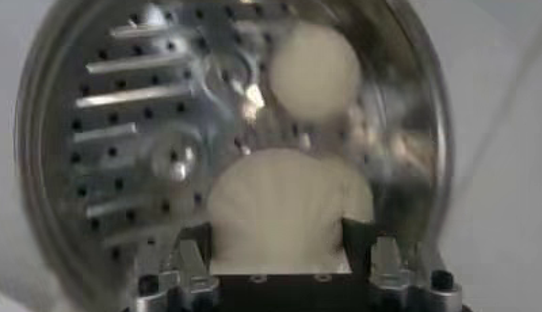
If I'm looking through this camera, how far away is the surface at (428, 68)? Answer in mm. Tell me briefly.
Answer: The z-distance from the camera to the surface at (428, 68) is 343 mm.
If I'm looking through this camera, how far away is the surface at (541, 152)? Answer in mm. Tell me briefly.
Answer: The z-distance from the camera to the surface at (541, 152) is 580 mm.
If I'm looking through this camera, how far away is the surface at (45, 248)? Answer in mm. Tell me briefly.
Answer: The z-distance from the camera to the surface at (45, 248) is 235 mm.
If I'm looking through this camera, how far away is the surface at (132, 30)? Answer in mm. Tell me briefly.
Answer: The z-distance from the camera to the surface at (132, 30) is 316 mm.
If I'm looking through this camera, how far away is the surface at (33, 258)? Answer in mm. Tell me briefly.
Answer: The z-distance from the camera to the surface at (33, 258) is 424 mm.
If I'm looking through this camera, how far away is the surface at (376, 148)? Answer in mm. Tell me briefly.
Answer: The z-distance from the camera to the surface at (376, 148) is 390 mm.
